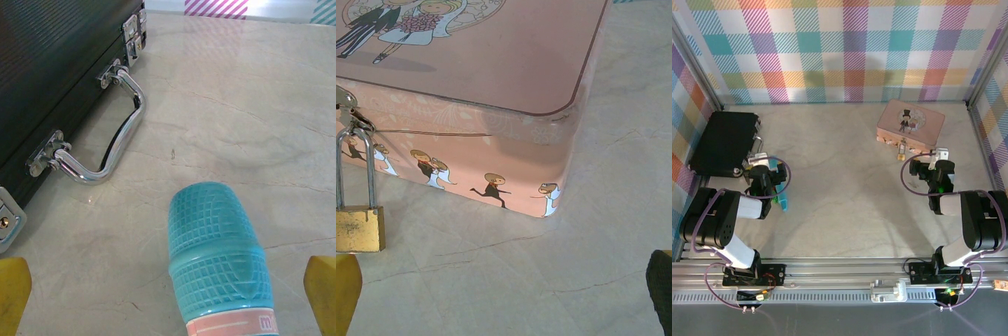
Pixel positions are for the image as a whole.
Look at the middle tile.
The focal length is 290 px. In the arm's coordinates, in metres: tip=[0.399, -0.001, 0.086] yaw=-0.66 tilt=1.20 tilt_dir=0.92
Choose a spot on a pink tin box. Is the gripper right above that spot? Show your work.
Pink tin box: pixel (489, 76)
Going straight down, the gripper lands at: (511, 325)
Gap right in the picture ≈ -0.006 m
Gap up in the picture ≈ 0.089 m
Picture right, in the arm's axes = (cos(yaw), sin(yaw)) = (cos(-0.66), sin(-0.66)) = (0.790, -0.613)
Picture up, in the arm's axes = (-sin(yaw), cos(yaw)) = (0.613, 0.790)
Move = gap right × picture right + gap up × picture up = -0.006 × (0.790, -0.613) + 0.089 × (0.613, 0.790) = (0.050, 0.074) m
Goal = tip + move = (0.399, -0.001) + (0.050, 0.074) = (0.449, 0.073) m
Length of the move = √(0.050² + 0.074²) = 0.089 m
Lined up (within 0.02 m)? 0.089 ≥ 0.02, so no
